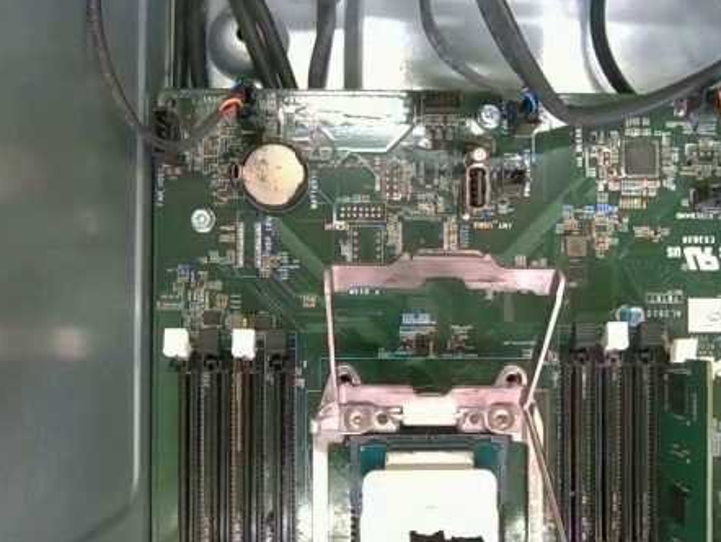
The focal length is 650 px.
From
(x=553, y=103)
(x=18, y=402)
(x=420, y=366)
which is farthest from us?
(x=420, y=366)

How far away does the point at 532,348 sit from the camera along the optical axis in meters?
0.211

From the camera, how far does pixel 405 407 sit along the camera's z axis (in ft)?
0.669

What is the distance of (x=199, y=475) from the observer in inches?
8.26

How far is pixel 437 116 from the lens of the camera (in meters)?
0.220

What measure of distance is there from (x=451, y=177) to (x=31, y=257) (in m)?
0.127

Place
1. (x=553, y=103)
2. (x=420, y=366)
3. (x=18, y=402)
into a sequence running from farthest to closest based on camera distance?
(x=420, y=366), (x=553, y=103), (x=18, y=402)

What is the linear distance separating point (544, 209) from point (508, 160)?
0.020 m

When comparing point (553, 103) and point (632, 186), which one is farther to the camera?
point (632, 186)

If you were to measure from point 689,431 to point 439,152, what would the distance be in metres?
0.119

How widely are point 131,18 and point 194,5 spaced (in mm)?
36

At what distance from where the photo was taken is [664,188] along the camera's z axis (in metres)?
0.214

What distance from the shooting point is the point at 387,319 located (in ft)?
0.704

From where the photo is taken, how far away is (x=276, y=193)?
213 mm

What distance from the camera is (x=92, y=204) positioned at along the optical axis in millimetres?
183

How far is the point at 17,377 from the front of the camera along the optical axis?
14.5cm

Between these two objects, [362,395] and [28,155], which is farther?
[362,395]

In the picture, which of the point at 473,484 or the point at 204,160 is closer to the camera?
the point at 473,484

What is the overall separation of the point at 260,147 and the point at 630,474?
0.162m

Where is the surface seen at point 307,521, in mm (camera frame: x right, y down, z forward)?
(-17, 83, 209)

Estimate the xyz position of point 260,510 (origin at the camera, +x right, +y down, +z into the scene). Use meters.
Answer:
(-0.033, 0.078, 0.208)

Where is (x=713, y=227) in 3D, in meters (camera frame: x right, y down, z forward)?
(0.121, -0.015, 0.212)

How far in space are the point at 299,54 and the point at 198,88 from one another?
0.129 ft
